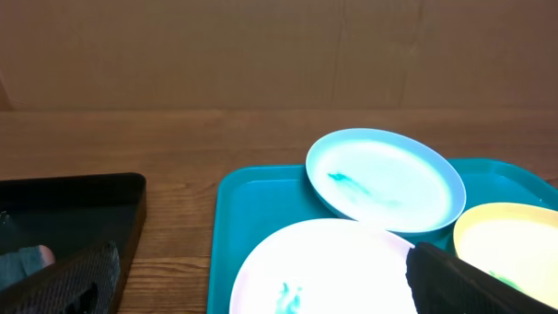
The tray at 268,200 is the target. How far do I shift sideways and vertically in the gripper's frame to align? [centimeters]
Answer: 0.5 right / 14.6 down
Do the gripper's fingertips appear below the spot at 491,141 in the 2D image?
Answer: yes
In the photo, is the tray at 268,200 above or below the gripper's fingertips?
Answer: above
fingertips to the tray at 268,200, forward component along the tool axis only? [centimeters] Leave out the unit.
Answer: 23.1
